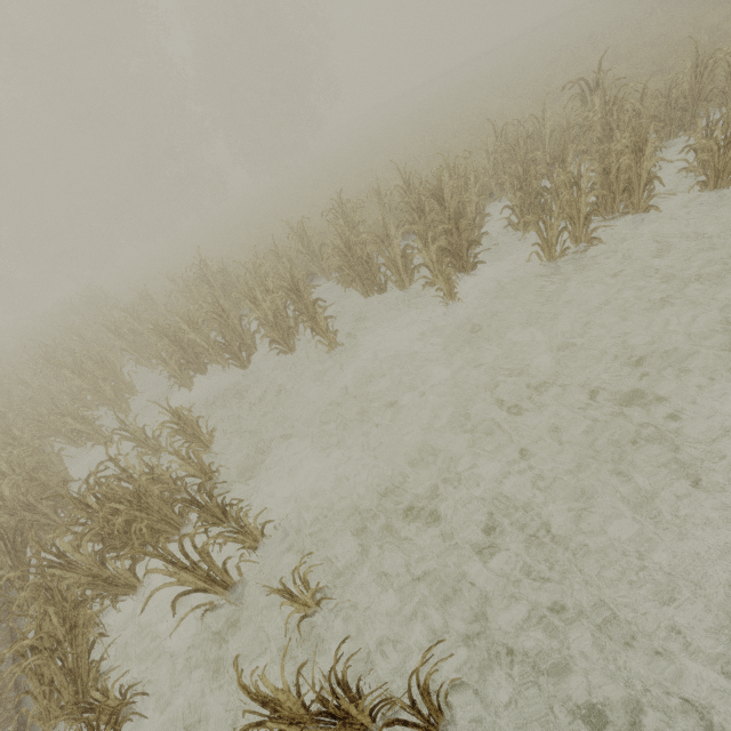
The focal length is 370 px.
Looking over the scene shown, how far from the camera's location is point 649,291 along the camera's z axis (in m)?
5.62

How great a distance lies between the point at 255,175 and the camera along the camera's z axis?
107 feet

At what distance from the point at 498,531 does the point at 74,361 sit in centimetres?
1039

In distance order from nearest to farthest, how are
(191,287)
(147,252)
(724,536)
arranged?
(724,536) < (191,287) < (147,252)

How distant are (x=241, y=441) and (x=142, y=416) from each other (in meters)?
4.10

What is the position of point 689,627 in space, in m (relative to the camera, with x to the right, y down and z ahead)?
(2.56, 2.07, 2.88)

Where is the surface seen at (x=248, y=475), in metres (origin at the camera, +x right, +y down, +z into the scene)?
(-2.01, 1.89, 6.26)

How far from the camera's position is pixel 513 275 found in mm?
7262

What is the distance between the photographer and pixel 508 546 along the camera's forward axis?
3869mm

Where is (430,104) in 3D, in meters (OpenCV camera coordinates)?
(4.76, -19.25, 26.95)

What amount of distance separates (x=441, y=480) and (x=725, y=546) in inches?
105

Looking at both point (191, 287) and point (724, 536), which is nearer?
point (724, 536)

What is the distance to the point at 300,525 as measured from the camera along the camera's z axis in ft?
16.9

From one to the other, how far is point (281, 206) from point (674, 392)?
21.1 metres

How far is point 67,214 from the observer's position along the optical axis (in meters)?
28.5

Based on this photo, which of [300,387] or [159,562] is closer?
[159,562]

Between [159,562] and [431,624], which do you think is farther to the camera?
[159,562]

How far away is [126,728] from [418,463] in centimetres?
426

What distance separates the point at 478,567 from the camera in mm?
3850

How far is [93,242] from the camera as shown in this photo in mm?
30016

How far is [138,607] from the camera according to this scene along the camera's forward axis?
5.24 metres

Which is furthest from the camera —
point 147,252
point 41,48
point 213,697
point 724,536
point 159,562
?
point 147,252

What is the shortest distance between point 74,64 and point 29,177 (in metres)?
9.36
